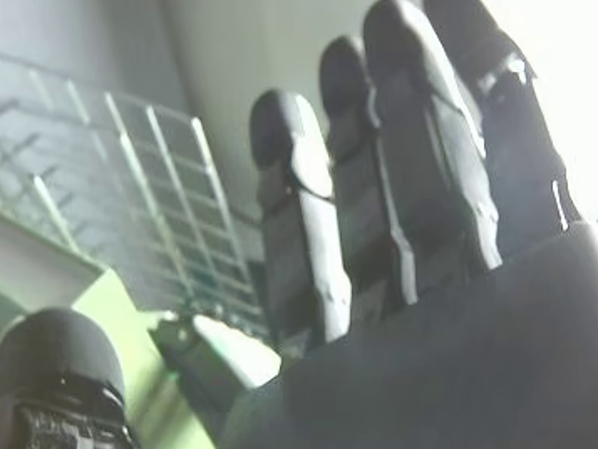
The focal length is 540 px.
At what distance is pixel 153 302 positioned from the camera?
52.6 centimetres

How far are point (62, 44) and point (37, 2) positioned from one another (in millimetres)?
30

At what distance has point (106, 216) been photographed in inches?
17.29

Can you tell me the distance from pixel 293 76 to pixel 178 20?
9.9cm

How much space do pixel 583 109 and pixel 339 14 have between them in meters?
0.20

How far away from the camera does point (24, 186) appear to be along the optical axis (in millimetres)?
370

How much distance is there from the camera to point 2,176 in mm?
354

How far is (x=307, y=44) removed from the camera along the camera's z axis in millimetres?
422

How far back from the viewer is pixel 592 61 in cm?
35.9

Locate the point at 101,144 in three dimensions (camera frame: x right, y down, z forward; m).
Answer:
(-0.141, -0.058, 0.413)

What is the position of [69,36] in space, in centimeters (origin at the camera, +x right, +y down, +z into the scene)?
(-14.6, -12.1, 36.7)

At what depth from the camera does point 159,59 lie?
450 millimetres

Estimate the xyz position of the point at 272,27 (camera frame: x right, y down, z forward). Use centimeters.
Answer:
(-2.0, -15.2, 42.1)

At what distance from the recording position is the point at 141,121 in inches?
17.73

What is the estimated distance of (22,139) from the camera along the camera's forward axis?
0.36 meters
